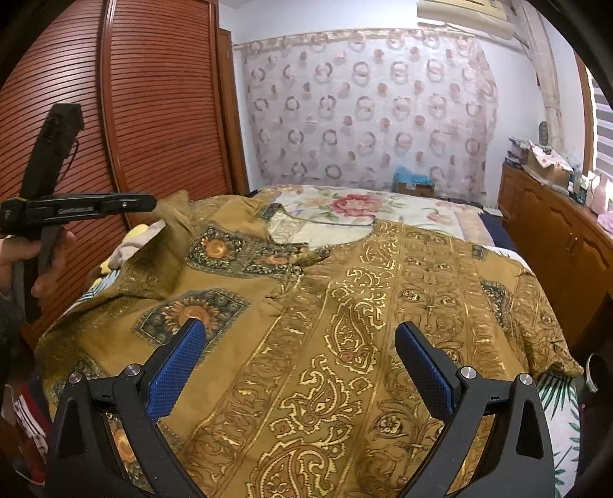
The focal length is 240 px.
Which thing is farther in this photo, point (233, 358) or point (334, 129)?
point (334, 129)

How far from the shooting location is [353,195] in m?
1.317

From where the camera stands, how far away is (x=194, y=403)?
144 mm

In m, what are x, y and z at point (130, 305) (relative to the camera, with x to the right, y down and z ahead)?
(-0.226, 0.068, 0.251)

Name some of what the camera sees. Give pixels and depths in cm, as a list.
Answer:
- mustard-gold patterned garment [345,307]: 22.2 cm
- red-brown slatted wardrobe [134,114]: 64.6 cm

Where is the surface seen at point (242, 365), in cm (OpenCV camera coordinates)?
(-4.8, 9.3, 17.8)

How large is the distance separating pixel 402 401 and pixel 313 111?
2131mm

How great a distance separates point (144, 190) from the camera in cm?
80.0

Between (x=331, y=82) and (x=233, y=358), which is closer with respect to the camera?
(x=233, y=358)

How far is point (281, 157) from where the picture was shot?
6.941ft

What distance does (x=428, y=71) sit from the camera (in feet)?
4.109

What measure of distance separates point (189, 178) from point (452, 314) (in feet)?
3.841

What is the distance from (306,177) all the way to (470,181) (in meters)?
1.515

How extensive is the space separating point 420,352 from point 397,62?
2140mm

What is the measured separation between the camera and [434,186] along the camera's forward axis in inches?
67.93

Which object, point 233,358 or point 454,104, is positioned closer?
point 233,358

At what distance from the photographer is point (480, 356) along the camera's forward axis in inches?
5.64

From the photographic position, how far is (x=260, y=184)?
91.92 inches
